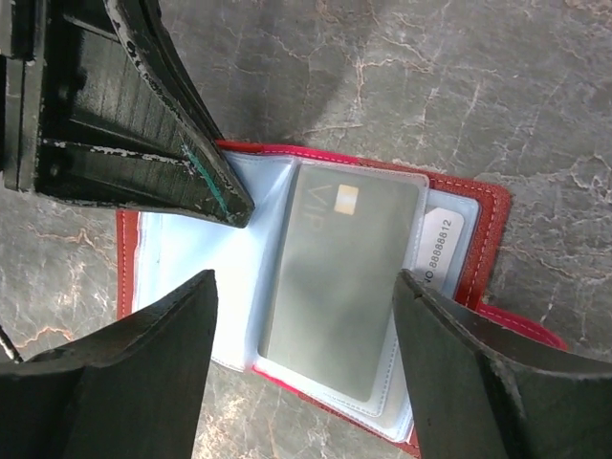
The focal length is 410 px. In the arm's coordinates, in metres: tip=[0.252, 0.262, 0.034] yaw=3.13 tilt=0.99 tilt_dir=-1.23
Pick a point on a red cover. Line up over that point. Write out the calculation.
Red cover: pixel (491, 196)
Where the gripper would land: (333, 272)
Error right in the image ≈ 0.061 m
Error up in the image ≈ 0.029 m
Image right, in the arm's axes = (cos(yaw), sin(yaw)) = (cos(3.13), sin(3.13)) = (-1.000, 0.012)
Image up, in the arm's axes = (-sin(yaw), cos(yaw)) = (-0.012, -1.000)
Move = error right · image right + error up · image up = 0.061 · (-1.000, 0.012) + 0.029 · (-0.012, -1.000) = (-0.061, -0.028) m
Goal = tip + move = (0.252, 0.262) + (-0.061, -0.028) = (0.191, 0.234) m
Length of the move = √((-0.061)² + (-0.028)²) = 0.067 m
Lined up before the move (within 0.02 m)? 0.067 ≥ 0.02, so no
